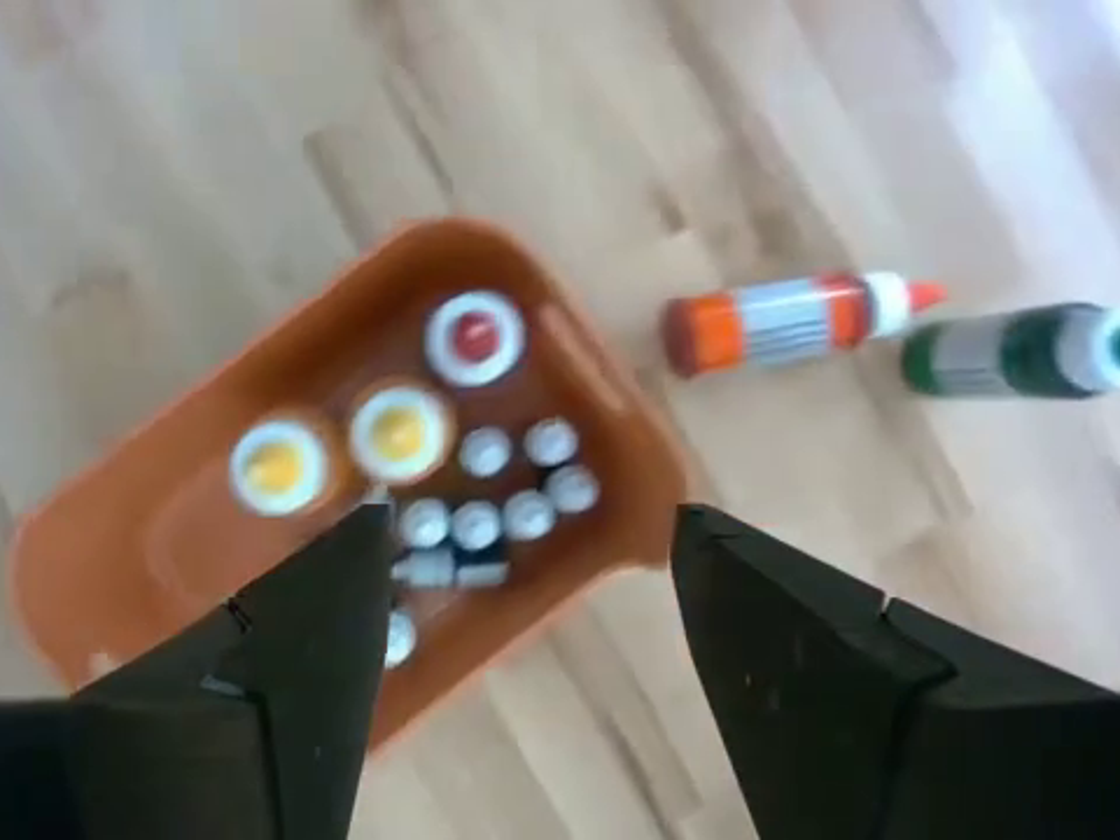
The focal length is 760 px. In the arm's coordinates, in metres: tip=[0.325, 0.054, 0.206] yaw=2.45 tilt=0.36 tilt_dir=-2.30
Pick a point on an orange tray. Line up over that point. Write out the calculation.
Orange tray: pixel (201, 586)
Spot straight below the gripper: (498, 467)
Error right in the image ≈ -0.121 m
Error up in the image ≈ -0.052 m
Image right, in the arm's axes = (cos(yaw), sin(yaw)) = (cos(2.45), sin(2.45)) = (-0.770, 0.638)
Image up, in the arm's axes = (-sin(yaw), cos(yaw)) = (-0.638, -0.770)
Move = error right · image right + error up · image up = -0.121 · (-0.770, 0.638) + (-0.052) · (-0.638, -0.770) = (0.126, -0.037) m
Target = tip + move = (0.325, 0.054) + (0.126, -0.037) = (0.451, 0.017) m
Length of the move = √(0.126² + (-0.037)²) = 0.131 m
Lined up to begin with (within 0.02 m)? 0.131 ≥ 0.02, so no
